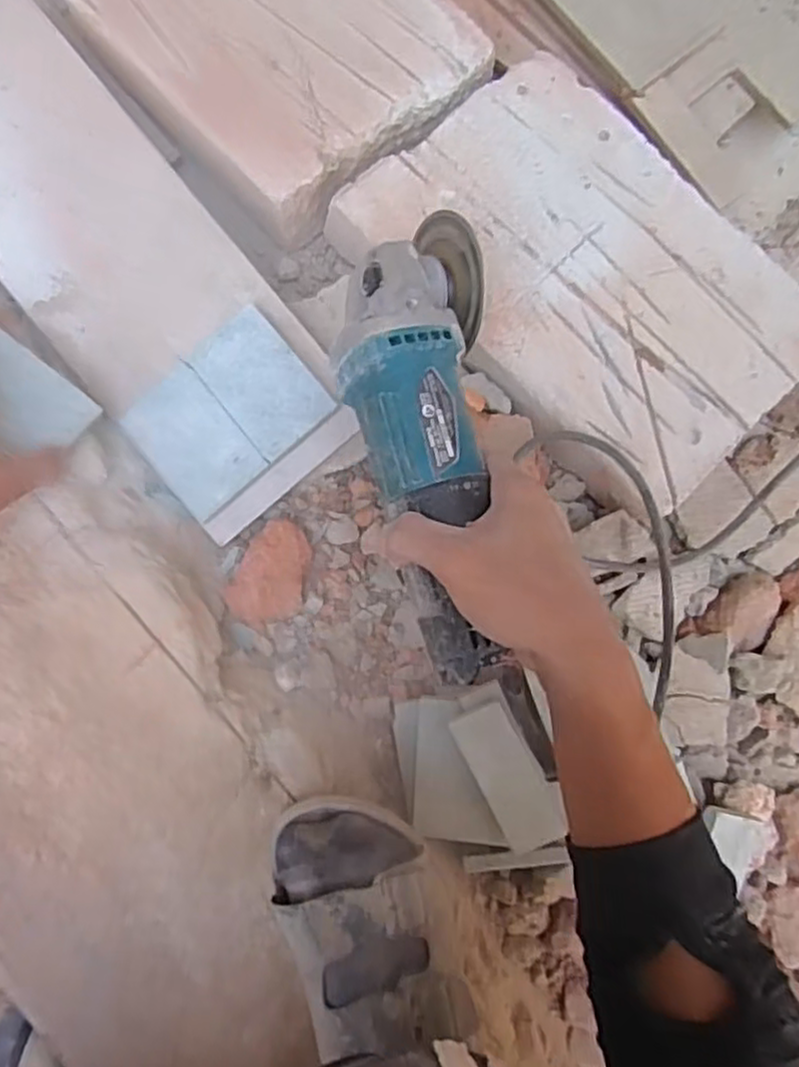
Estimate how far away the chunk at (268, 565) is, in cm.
53.6
